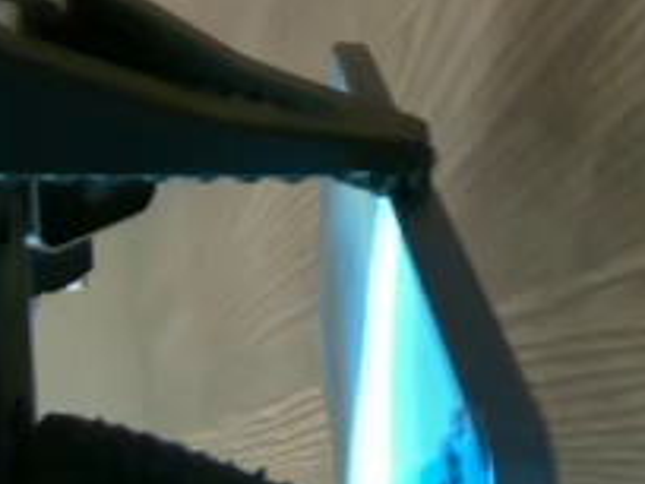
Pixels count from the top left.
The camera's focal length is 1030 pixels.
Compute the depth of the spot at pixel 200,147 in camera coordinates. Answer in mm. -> 146 millimetres
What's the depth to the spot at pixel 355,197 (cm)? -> 18.7 centimetres
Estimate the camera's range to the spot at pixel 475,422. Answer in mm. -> 102 millimetres
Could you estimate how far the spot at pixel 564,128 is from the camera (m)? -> 0.301 metres
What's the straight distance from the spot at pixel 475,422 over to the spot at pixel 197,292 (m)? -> 0.633 metres
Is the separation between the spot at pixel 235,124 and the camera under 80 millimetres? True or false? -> false
